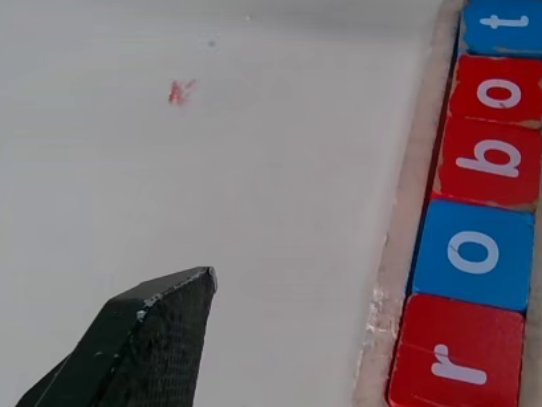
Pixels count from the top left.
Side to side, the width of the blue block near x=475, y=251 is about 1.2 inches.
The camera is separated from the tile near x=457, y=357 by 5.1 inches.
